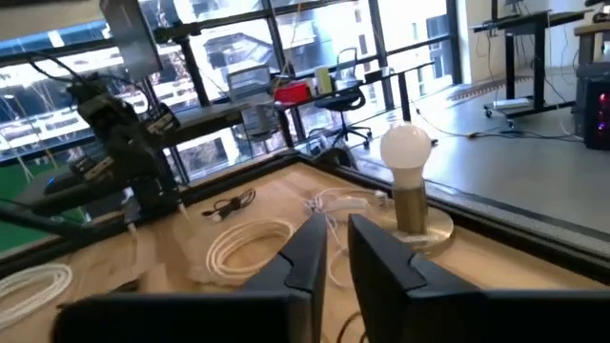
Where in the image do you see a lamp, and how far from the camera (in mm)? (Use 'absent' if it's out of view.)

[405, 153], 347 millimetres

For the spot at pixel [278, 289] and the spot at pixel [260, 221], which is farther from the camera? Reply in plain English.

Farther: the spot at pixel [260, 221]

